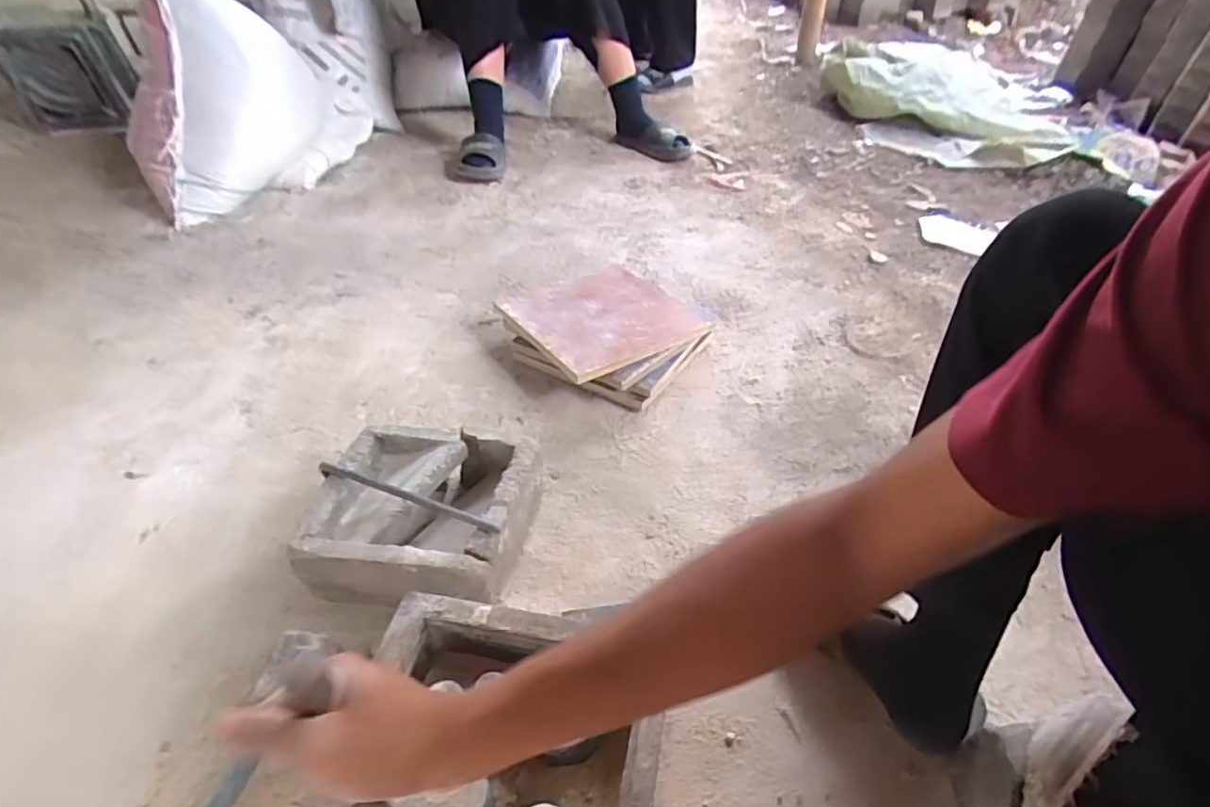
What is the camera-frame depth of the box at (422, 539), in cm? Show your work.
Edges: (305, 514), (537, 514)
Actual size across the view ≈ 26.9 cm
Apparent size = 537 - 305 = 232 px
Focal length ≈ 600 px
Depth = focal length × actual size / apparent size = 600 × 26.9 / 232 = 69.6 cm
